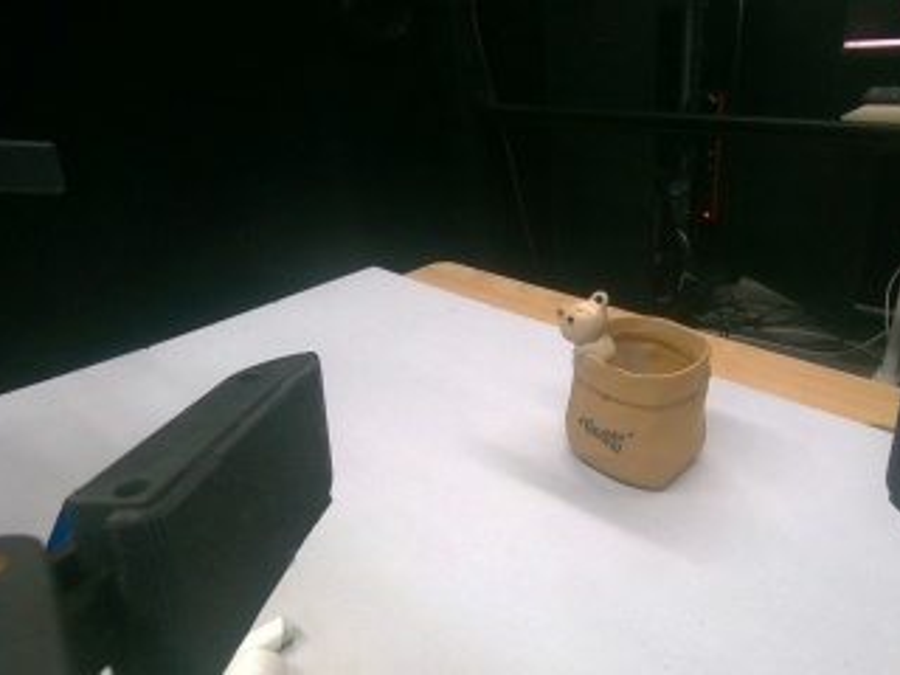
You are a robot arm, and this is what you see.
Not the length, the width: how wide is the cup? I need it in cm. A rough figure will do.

approximately 8 centimetres

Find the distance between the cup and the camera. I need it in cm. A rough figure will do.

approximately 33 centimetres

